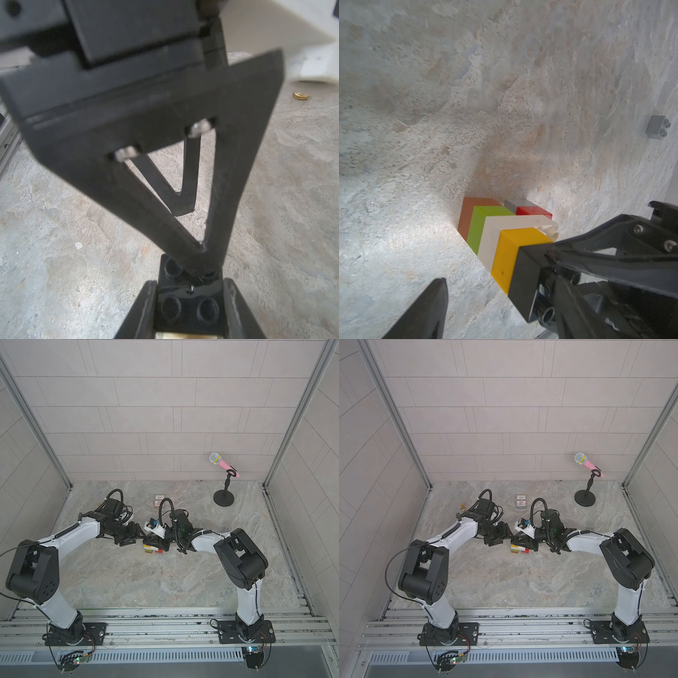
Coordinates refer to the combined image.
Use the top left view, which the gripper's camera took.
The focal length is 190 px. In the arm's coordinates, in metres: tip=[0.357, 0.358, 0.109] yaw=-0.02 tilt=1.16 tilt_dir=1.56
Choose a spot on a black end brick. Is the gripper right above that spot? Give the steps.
Black end brick: at (188, 307)
Where the gripper would land: (187, 288)
Error right in the image ≈ 0.000 m
Error up in the image ≈ -0.009 m
Image right, in the arm's axes = (cos(yaw), sin(yaw)) = (cos(-0.02), sin(-0.02)) = (1.000, -0.020)
Image up, in the arm's axes = (-sin(yaw), cos(yaw)) = (0.020, 1.000)
Move = error right × image right + error up × image up = 0.000 × (1.000, -0.020) + (-0.009) × (0.020, 1.000) = (0.000, -0.009) m
Goal = tip + move = (0.357, 0.358) + (0.000, -0.009) = (0.357, 0.349) m
Length of the move = √(0.000² + (-0.009)²) = 0.009 m
Lined up (within 0.02 m)? 0.009 < 0.02, so yes
